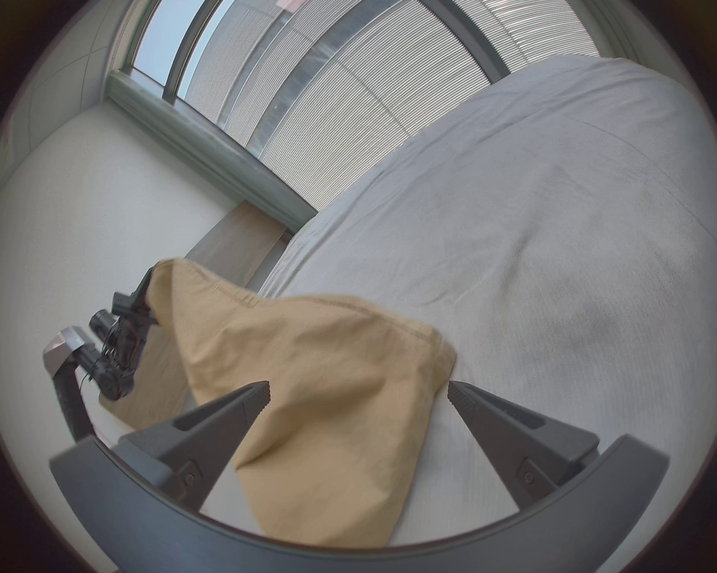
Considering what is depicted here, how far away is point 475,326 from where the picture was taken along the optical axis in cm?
12.6

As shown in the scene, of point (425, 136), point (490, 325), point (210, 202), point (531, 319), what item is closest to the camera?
point (531, 319)

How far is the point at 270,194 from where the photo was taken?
1.164m

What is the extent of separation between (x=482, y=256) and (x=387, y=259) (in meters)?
0.138

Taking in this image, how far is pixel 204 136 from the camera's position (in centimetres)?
84.5

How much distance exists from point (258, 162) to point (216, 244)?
0.642m

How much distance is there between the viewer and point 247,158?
1.038 meters

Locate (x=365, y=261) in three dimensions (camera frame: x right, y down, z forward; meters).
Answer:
(0.012, -0.041, 0.317)

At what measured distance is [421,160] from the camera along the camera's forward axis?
0.423m

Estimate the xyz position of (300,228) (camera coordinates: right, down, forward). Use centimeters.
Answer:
(-42.7, -43.4, 136.6)

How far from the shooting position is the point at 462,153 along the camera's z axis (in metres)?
0.294

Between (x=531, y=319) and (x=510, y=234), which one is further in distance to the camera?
(x=510, y=234)

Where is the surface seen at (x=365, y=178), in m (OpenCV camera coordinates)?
(0.031, -0.496, 0.822)

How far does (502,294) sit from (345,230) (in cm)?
43.6

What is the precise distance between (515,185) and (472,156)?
0.151 m

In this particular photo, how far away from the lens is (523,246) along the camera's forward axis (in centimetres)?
12.6

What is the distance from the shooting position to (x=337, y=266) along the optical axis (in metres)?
0.396

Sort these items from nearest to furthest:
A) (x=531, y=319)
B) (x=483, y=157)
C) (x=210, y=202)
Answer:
(x=531, y=319)
(x=483, y=157)
(x=210, y=202)

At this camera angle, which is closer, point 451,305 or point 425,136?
point 451,305

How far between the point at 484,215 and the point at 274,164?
143.3 cm

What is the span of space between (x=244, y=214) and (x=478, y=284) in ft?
4.847

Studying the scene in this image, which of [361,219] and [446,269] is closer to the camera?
[446,269]

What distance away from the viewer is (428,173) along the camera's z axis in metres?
0.345
